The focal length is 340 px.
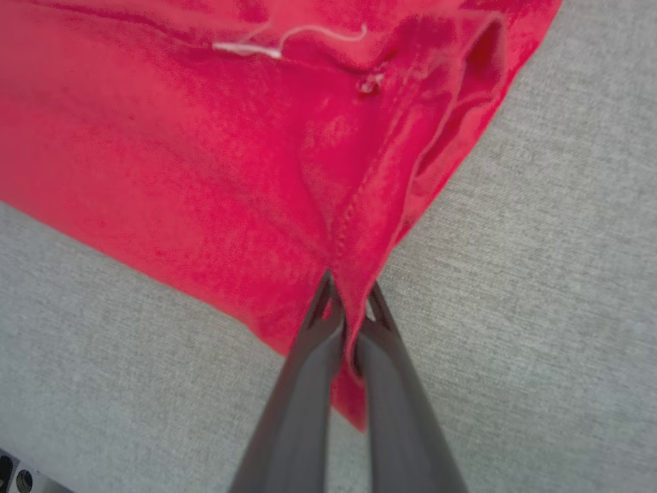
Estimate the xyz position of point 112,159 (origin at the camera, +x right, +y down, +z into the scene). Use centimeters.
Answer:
(-8.5, -3.4, 13.2)

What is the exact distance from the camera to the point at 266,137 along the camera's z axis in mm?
120

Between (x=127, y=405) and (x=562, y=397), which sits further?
(x=127, y=405)

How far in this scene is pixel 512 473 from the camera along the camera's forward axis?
4.47 inches

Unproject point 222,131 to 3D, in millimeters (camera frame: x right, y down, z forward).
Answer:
(-38, -42, 122)

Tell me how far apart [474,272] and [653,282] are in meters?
0.059

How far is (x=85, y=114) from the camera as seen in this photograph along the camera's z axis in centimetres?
13.3

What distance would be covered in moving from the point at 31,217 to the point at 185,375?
95mm

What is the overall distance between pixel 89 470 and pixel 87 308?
0.075m

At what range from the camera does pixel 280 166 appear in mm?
118

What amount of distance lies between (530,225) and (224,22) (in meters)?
0.130

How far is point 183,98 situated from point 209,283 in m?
0.069

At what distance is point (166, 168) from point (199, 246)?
0.033m

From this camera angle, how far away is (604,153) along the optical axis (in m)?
0.111

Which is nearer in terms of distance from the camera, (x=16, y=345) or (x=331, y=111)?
(x=331, y=111)

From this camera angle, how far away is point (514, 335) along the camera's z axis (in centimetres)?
11.3

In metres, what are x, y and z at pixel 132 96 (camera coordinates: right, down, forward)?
(-0.074, -0.057, 0.127)

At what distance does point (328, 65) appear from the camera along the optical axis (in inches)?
4.49

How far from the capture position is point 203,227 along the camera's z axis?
0.412 feet

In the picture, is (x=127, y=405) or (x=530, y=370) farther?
(x=127, y=405)

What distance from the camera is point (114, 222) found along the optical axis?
0.432 ft
